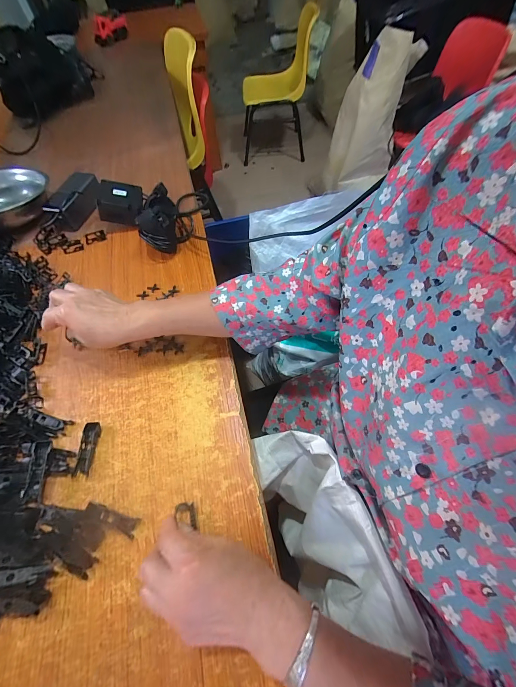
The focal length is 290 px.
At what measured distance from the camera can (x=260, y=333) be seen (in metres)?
0.406

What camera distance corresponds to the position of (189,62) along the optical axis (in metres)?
0.968

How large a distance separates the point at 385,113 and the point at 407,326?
4.457 feet

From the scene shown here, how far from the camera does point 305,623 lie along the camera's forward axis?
9.54 inches

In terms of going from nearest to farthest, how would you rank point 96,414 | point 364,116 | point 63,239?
point 96,414 < point 63,239 < point 364,116

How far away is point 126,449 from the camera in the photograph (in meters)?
0.384

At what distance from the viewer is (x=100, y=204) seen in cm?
55.5

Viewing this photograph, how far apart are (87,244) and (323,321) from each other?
51.6 centimetres

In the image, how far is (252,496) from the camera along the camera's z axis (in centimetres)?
34.7

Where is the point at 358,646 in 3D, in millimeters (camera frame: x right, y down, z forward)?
(82, 247, 238)

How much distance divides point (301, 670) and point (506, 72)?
6.966 ft

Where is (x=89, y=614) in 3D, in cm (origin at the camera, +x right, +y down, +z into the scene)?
(-17.4, 28.1, 30.3)

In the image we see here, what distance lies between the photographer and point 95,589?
31.3cm

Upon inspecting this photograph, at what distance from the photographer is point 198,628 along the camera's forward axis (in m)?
0.242

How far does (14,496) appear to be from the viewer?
1.125 feet

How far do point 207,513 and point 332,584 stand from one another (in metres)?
0.233

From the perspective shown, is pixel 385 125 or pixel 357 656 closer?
pixel 357 656

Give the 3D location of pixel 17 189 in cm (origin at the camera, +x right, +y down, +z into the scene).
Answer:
(-56.0, -35.9, 68.2)

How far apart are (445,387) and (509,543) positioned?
4.22 inches

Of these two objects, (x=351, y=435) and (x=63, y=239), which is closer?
(x=351, y=435)

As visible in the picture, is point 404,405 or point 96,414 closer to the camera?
point 404,405

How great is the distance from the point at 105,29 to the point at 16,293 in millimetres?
1668

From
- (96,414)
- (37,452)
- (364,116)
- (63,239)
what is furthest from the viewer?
(364,116)
